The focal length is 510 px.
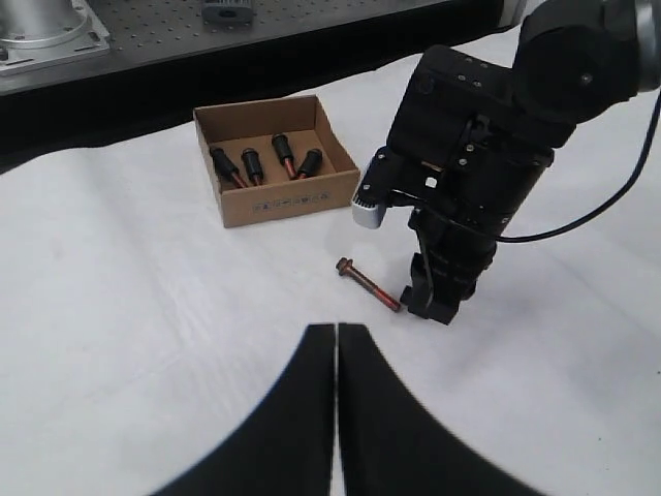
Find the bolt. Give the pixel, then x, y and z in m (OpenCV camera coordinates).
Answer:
(369, 287), at (0.036, 0.059, 0.489)

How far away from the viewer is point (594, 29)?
251 millimetres

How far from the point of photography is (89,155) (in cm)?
57.6

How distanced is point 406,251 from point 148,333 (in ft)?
0.854

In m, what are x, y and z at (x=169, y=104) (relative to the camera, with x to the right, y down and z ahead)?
(-0.210, -0.158, 0.666)

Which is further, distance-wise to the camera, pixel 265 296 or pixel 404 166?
pixel 265 296

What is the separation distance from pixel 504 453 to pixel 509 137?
25.2 centimetres

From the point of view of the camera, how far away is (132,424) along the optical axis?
39.2cm

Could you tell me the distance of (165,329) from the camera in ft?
1.465

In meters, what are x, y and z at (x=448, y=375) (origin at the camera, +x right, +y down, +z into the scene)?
(0.101, 0.129, 0.443)

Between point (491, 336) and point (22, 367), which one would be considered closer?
point (22, 367)

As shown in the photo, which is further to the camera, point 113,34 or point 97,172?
point 113,34

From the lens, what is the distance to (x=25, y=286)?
460mm

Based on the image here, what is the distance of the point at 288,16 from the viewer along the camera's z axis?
730mm

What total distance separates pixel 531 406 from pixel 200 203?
0.373m

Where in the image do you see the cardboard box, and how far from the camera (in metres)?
[289, 202], 0.531 metres

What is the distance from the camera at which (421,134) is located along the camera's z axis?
32.6cm

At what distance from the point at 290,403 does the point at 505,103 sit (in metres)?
0.259

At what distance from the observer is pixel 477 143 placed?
0.317m
